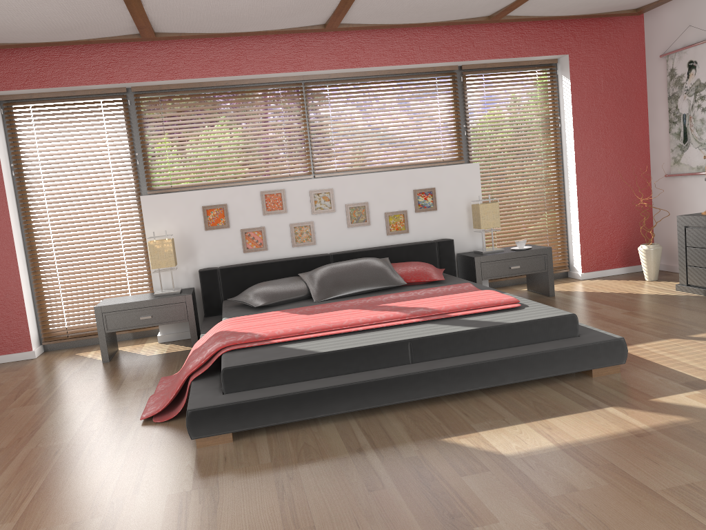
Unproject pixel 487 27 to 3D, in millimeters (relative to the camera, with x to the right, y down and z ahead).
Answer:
(1193, -2107, 5439)

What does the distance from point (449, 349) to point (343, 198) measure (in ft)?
7.97

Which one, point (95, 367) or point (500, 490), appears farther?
point (95, 367)

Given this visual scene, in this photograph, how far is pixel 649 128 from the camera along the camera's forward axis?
5860mm

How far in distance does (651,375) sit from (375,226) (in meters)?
2.73

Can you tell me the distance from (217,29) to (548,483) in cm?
387

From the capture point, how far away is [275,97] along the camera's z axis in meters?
5.30

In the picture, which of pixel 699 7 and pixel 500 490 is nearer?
pixel 500 490

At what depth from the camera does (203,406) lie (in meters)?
2.71

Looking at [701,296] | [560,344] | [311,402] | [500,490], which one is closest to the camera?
[500,490]

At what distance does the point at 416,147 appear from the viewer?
18.4 feet

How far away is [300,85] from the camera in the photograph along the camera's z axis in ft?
17.6

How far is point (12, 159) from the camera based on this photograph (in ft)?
16.2

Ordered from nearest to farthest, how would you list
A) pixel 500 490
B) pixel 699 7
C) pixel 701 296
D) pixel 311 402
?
1. pixel 500 490
2. pixel 311 402
3. pixel 701 296
4. pixel 699 7

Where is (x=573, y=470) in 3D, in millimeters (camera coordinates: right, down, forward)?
(785, 731, 2178)

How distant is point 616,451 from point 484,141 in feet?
12.8

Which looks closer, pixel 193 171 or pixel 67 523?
pixel 67 523

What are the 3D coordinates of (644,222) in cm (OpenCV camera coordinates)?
(257, -37, 539)

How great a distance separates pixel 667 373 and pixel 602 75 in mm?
3597

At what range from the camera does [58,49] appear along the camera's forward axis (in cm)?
475

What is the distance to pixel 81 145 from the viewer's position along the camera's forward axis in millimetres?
5069

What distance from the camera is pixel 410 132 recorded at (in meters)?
5.57

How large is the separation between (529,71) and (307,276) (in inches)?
118
